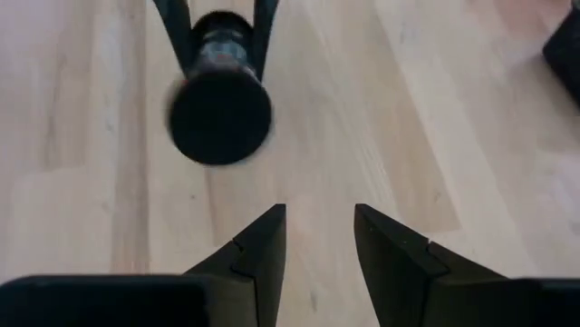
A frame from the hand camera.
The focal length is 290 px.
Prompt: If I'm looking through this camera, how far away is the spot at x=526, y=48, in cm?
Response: 31 cm

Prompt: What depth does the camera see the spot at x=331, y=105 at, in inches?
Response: 10 in

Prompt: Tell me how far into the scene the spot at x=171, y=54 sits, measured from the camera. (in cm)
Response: 26 cm

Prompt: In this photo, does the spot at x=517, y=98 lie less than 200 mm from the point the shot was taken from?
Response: no

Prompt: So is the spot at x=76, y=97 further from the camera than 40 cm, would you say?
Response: no

